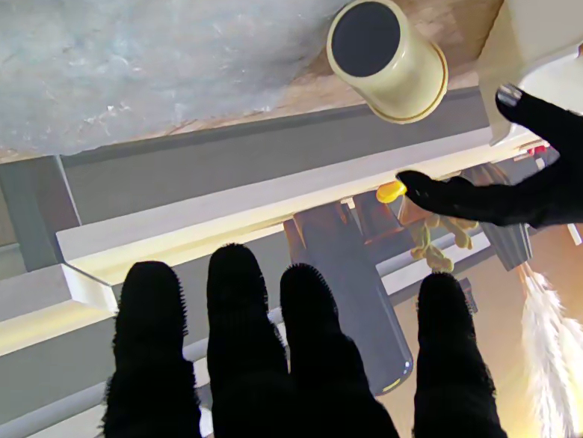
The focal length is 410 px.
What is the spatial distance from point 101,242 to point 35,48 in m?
0.22

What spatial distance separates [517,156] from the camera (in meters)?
0.77

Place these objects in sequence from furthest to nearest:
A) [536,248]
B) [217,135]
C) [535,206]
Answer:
[536,248], [217,135], [535,206]

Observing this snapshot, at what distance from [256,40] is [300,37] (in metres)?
0.04

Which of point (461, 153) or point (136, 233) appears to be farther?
point (461, 153)

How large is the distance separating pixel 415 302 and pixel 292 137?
0.945 feet

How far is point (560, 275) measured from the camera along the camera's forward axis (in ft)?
2.25

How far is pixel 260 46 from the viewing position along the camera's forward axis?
0.36 meters

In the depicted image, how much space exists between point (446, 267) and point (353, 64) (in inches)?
14.60

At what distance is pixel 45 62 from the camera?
0.30 meters

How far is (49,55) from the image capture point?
0.30 m

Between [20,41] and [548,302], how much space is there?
2.502 ft

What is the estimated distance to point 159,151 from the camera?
0.51 meters

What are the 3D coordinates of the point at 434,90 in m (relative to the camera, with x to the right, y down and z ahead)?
(0.141, -0.126, 0.389)

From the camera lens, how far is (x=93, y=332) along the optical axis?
42.8cm

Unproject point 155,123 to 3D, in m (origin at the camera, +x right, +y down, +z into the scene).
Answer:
(-0.144, -0.102, 0.466)

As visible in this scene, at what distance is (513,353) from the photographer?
1.938ft

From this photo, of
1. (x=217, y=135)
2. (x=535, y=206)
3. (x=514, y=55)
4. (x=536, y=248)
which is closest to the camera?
(x=535, y=206)

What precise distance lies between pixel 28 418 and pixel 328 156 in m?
0.44

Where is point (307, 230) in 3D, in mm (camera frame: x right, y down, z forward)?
(23, 16, 537)

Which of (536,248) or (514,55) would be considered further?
(536,248)

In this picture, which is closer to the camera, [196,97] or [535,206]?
[535,206]

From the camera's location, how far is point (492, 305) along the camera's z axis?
604 mm
